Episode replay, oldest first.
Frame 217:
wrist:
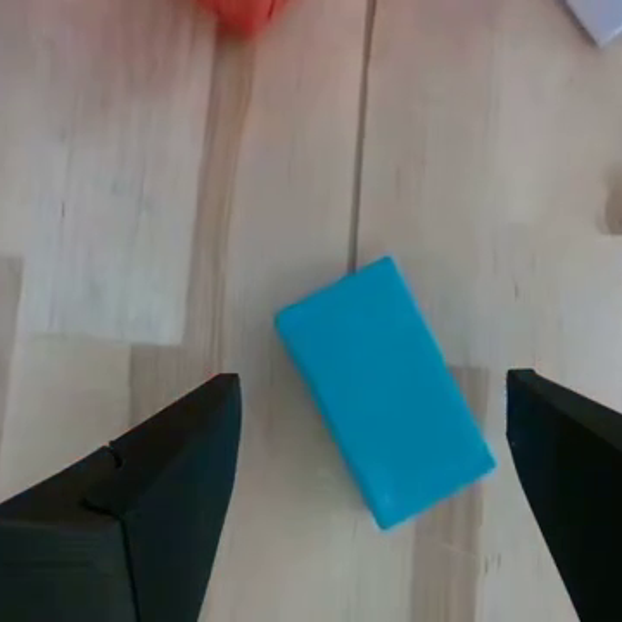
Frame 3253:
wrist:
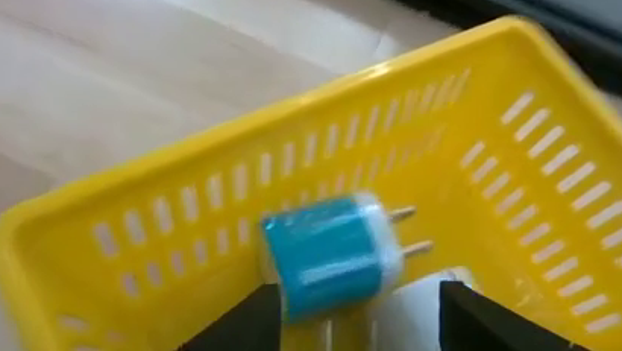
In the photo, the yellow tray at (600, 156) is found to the right of the gripper.
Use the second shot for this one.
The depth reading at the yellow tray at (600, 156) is 5.7 inches.
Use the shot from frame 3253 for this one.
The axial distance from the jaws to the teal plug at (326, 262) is 1.0 inches.
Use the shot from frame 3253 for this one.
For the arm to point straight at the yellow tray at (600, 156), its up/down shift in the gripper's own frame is 0.9 inches up.
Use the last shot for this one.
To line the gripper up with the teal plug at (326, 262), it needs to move 0.4 inches left.
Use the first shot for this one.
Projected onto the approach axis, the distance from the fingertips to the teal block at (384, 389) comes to 1.2 inches.
